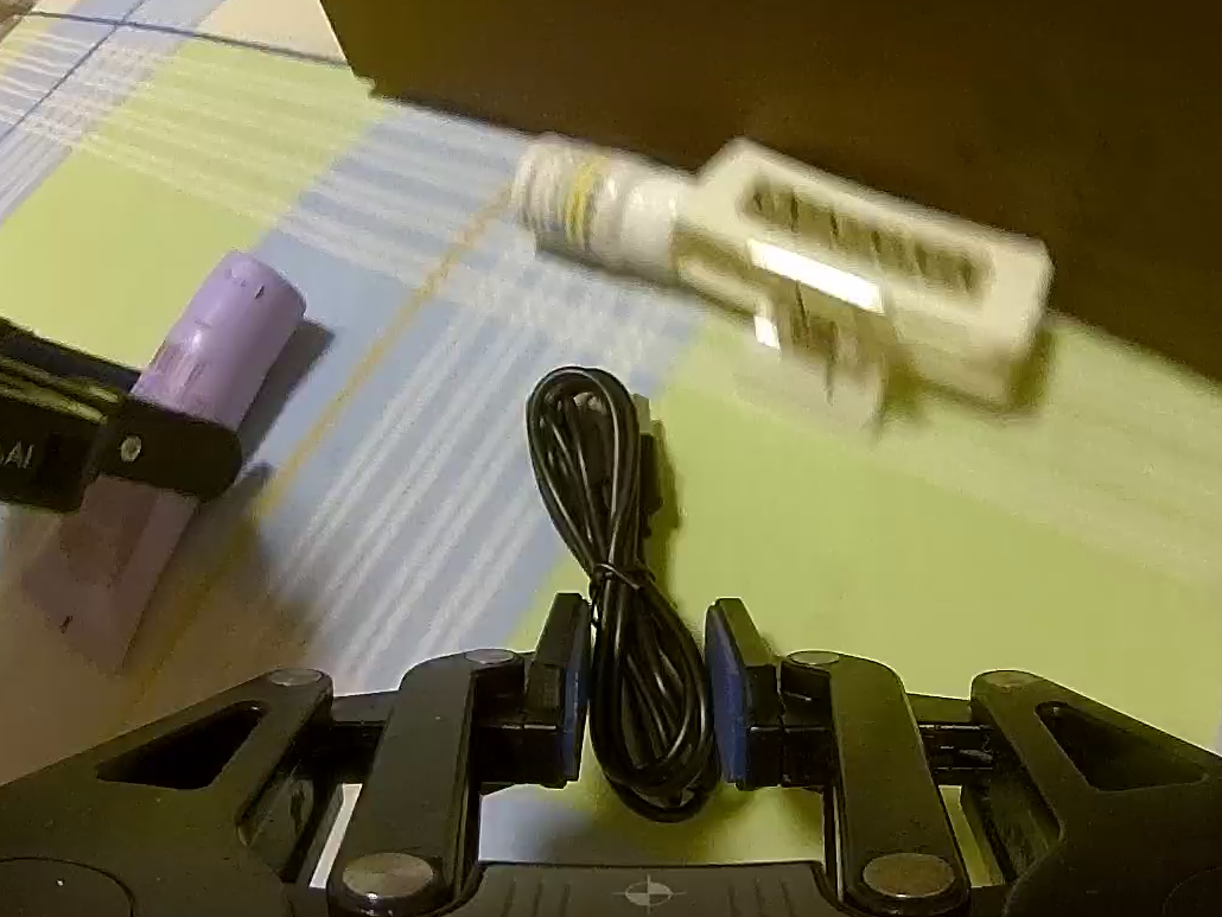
**Nudge the purple bottle at (99, 573) a little leftward in the picture: are the small bottle at (592, 204) and the purple bottle at (99, 573) then closer together or further apart?**
further apart

**Does moving the small bottle at (592, 204) leftward, as the camera sees it, eat into the gap between it and the purple bottle at (99, 573)?**
yes

